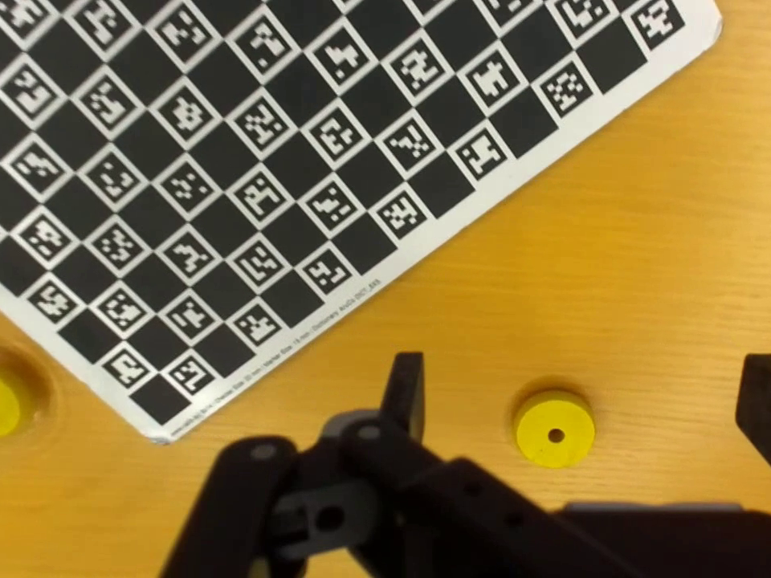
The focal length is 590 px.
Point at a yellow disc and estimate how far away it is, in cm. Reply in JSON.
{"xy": [554, 426], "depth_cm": 26.3}
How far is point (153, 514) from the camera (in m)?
0.296
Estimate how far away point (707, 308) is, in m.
0.257
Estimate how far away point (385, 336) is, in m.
0.263
